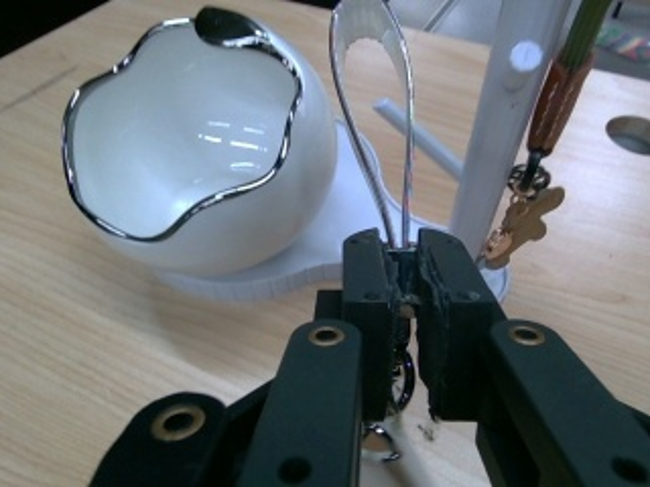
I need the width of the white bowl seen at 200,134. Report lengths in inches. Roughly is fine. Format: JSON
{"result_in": 5}

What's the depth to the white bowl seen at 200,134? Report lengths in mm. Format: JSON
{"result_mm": 261}

